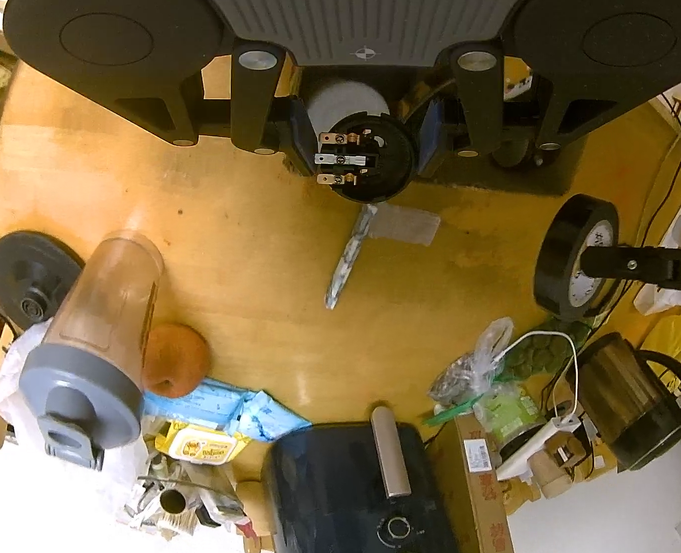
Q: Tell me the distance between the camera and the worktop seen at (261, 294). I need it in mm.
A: 375 mm
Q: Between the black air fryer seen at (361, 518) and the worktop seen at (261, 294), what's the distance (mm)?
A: 321 mm
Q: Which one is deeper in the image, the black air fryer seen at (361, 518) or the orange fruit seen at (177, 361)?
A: the black air fryer
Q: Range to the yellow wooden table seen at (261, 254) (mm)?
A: 348 mm
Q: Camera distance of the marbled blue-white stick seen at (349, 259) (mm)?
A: 349 mm
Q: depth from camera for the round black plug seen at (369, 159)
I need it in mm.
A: 139 mm
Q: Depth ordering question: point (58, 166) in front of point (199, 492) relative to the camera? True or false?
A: true
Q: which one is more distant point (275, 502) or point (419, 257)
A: point (275, 502)
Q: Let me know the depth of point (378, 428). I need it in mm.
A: 475 mm
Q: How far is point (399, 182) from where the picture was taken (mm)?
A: 143 mm
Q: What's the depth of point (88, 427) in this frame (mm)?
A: 166 mm
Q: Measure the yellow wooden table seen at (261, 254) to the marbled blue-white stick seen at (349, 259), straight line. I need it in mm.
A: 82 mm
